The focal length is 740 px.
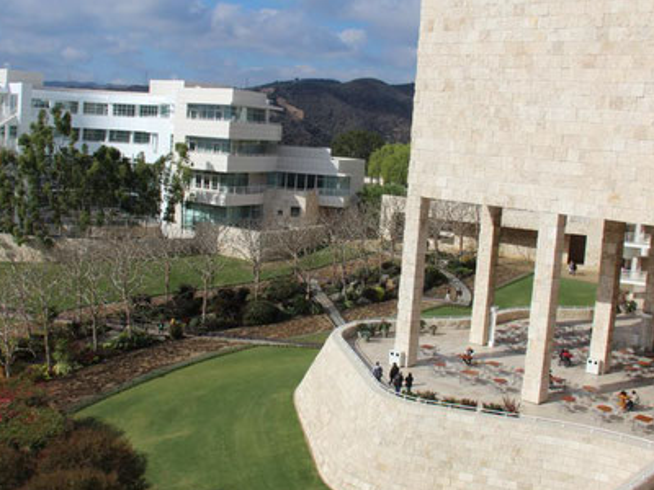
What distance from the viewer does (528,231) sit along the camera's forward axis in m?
69.3

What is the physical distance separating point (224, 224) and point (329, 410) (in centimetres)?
4153

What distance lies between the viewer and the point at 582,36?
85.3ft

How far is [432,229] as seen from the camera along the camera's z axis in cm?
6768

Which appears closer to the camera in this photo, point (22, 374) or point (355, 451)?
point (355, 451)

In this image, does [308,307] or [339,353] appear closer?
[339,353]

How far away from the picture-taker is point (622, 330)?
3964 centimetres

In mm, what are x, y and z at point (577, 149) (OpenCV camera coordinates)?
(8905, -3394, 26361)

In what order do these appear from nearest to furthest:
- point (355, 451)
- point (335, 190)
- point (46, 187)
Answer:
point (355, 451) → point (46, 187) → point (335, 190)

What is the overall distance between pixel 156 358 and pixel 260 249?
16.9 meters

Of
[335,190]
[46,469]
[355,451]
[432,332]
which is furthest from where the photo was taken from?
[335,190]

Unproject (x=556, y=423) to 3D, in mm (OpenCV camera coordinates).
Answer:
(7483, 5832, 24317)

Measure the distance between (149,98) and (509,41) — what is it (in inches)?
2136

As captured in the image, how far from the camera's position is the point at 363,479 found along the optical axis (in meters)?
26.1

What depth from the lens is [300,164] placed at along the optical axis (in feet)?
255

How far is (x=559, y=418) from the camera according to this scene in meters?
25.9

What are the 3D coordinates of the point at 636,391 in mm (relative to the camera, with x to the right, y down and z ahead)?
(12310, 5813, 29662)

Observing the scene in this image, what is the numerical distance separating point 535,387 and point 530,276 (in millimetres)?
35753

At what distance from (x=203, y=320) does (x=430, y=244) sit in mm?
30750

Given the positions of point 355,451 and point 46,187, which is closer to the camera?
point 355,451

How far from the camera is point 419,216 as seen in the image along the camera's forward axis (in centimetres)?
3111

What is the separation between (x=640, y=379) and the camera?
103ft

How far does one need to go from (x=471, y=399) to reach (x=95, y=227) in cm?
4467
